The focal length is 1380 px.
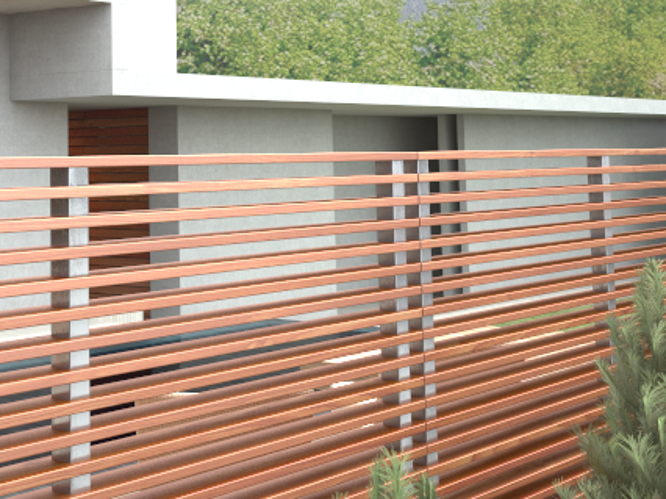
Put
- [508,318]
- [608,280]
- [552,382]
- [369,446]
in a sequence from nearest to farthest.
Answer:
[369,446] < [508,318] < [552,382] < [608,280]

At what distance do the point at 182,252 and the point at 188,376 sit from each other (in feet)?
40.7

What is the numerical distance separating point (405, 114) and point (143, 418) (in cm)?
1879

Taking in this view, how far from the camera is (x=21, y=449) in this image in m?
3.78

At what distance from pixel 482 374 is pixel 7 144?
9249 millimetres

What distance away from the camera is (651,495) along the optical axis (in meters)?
5.43

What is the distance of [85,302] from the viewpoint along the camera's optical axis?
4004 millimetres

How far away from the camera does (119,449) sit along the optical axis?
13.7 ft

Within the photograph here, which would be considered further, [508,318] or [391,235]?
[508,318]

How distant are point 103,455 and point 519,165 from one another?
20340 millimetres

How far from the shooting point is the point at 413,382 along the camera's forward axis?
5.44 meters

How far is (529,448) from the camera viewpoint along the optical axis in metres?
6.36

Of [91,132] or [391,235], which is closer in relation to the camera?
[391,235]

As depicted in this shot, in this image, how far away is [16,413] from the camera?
3767 millimetres

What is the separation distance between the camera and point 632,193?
91.4ft

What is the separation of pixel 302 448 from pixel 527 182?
19537mm

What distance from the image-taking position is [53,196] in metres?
3.84

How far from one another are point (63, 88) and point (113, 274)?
10155 mm

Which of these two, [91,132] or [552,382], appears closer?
[552,382]

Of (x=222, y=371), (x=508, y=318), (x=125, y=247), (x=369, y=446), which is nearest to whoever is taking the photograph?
(x=125, y=247)

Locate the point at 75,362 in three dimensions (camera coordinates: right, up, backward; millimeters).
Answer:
(-732, -320, -3983)

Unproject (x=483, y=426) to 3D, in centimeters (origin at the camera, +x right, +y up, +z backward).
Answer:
(60, -70, -593)

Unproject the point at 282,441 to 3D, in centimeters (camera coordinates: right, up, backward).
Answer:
(-18, -63, -476)
